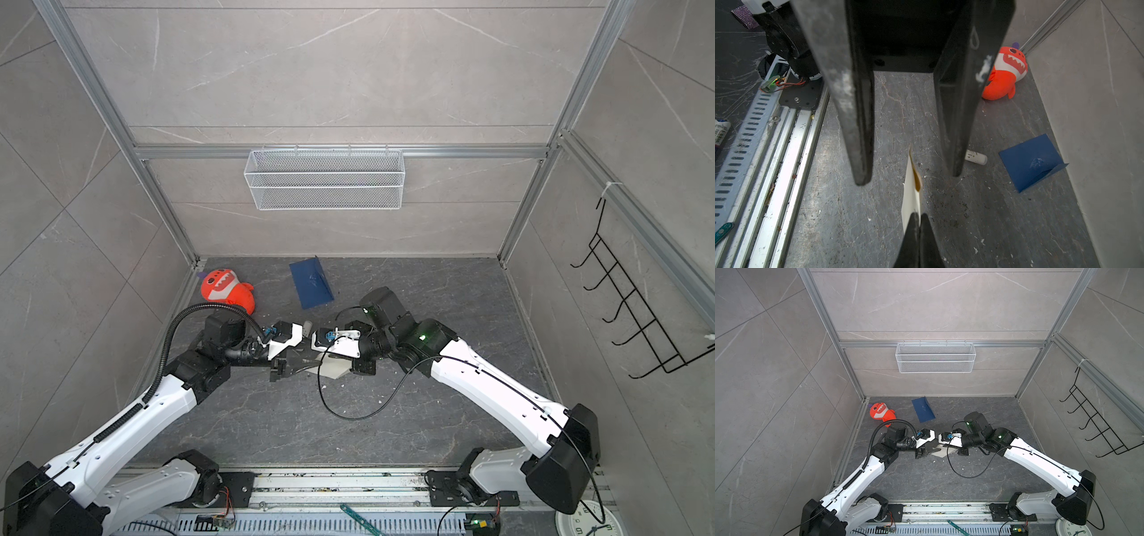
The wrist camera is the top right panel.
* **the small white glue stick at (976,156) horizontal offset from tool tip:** right 14.4 centimeters
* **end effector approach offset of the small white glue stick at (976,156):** 25.0 centimeters
